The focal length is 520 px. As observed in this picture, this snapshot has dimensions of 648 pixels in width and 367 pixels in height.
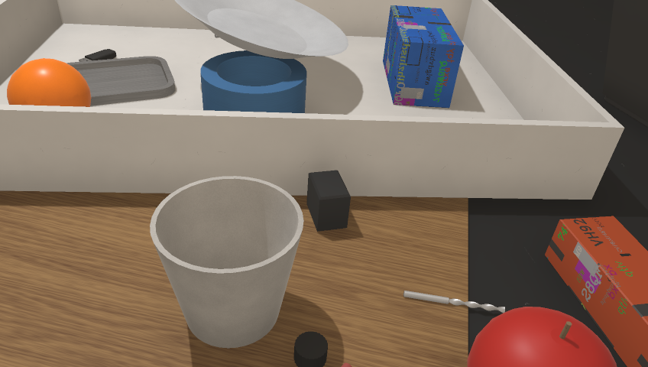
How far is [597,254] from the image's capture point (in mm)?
359

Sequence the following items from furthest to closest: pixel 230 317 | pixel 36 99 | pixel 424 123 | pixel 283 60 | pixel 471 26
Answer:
pixel 471 26 > pixel 283 60 > pixel 36 99 > pixel 424 123 > pixel 230 317

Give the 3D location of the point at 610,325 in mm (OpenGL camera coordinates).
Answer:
(189, -93, -343)

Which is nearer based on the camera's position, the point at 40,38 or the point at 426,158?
the point at 426,158

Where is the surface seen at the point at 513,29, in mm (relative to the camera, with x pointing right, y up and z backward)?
(227, 184, -621)

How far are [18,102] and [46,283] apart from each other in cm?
19.2

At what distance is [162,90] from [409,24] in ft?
0.943

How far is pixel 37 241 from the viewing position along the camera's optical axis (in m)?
0.383

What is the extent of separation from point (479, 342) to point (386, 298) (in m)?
0.094

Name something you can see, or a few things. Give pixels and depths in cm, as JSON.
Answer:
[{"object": "plate", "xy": [270, 27], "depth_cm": 61.0}, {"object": "cup", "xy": [227, 240], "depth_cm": 34.9}, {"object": "cap", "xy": [310, 349], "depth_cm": 30.7}, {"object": "block", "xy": [328, 200], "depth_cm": 39.5}]

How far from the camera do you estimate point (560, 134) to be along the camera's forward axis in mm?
430

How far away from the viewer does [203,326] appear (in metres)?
0.305

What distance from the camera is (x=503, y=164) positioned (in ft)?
1.458

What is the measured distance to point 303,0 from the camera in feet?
2.422

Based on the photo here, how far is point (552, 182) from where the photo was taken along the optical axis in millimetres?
460

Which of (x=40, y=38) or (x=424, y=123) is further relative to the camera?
(x=40, y=38)

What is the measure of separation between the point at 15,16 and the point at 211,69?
0.269 meters

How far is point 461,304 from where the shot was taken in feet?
1.176
